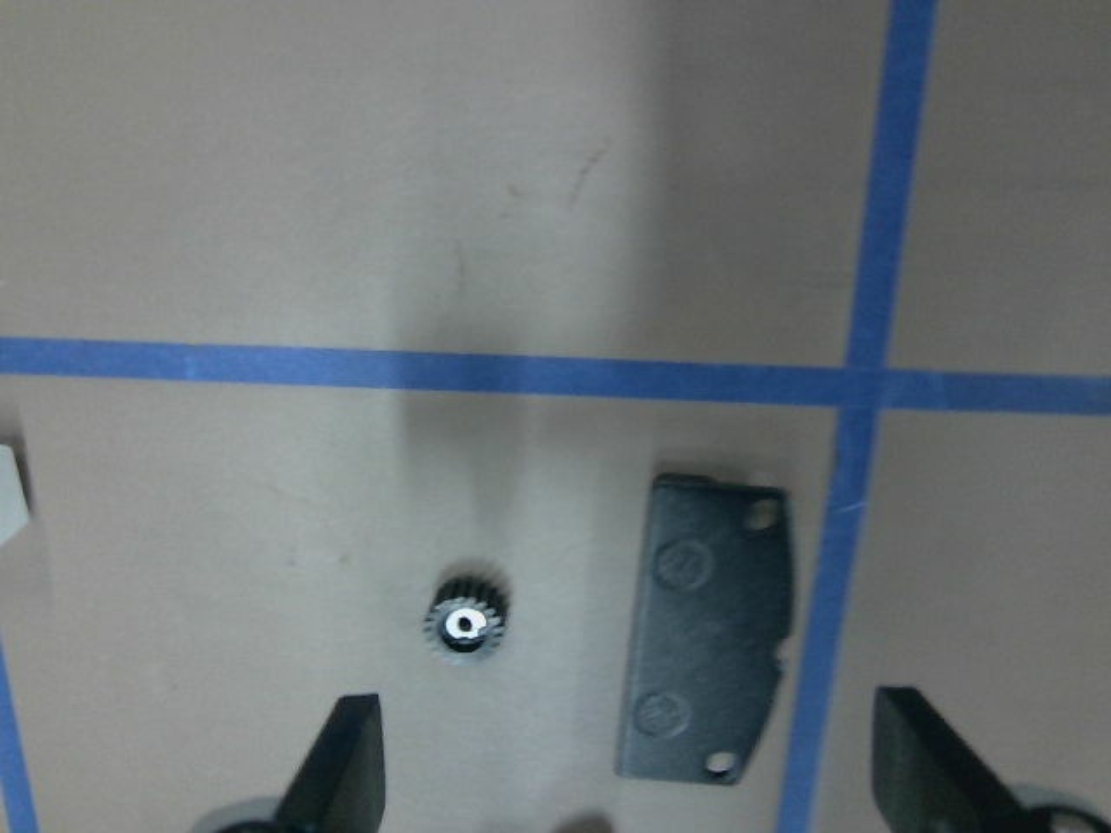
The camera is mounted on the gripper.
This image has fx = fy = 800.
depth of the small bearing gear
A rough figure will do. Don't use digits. Nine inches
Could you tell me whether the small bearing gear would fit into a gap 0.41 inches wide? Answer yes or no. No
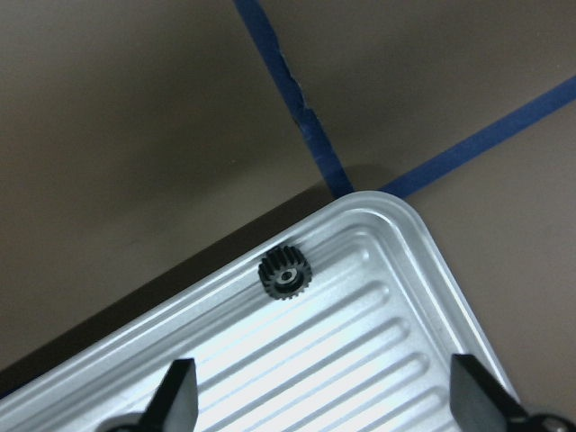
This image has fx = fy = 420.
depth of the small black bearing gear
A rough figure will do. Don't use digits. Seven inches
